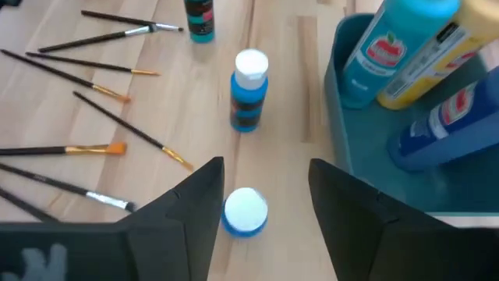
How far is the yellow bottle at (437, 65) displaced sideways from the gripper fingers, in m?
Something like 0.166 m to the right.
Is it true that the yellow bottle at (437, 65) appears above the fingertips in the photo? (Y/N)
Y.
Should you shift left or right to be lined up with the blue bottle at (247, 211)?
That's left.
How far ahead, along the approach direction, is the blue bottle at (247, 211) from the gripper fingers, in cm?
I'd say 3.5 cm.
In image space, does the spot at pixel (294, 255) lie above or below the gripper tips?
In the picture, the spot at pixel (294, 255) is below the gripper tips.
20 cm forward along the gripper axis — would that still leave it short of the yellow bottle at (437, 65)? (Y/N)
N
